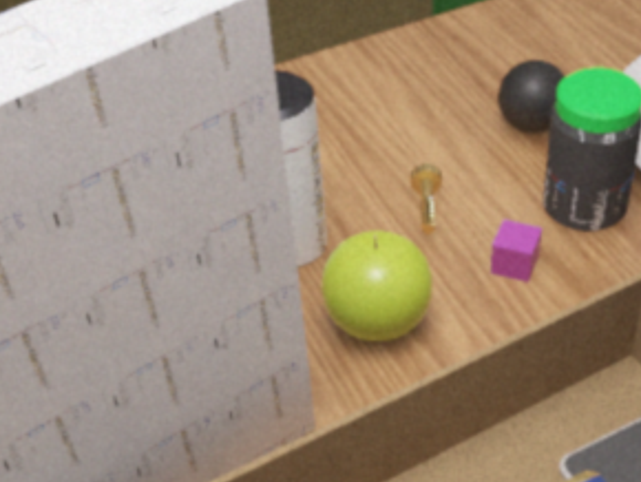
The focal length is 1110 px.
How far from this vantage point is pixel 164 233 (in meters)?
0.514

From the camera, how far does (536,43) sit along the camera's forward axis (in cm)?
97.6

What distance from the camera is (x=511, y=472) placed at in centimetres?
64.1

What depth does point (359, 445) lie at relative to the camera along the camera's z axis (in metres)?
0.606

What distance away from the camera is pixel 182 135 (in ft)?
1.611

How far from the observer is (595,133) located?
2.412 feet
